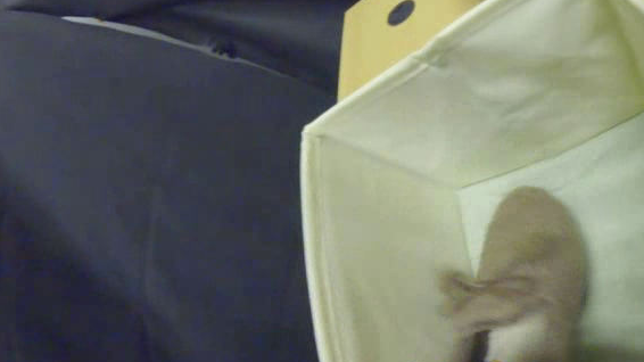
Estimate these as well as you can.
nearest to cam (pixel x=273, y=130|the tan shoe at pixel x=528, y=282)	the tan shoe at pixel x=528, y=282
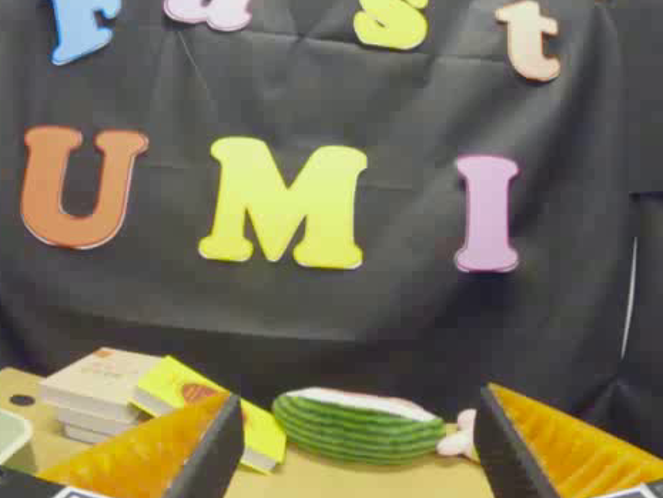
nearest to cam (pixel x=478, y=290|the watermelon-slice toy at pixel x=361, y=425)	the watermelon-slice toy at pixel x=361, y=425
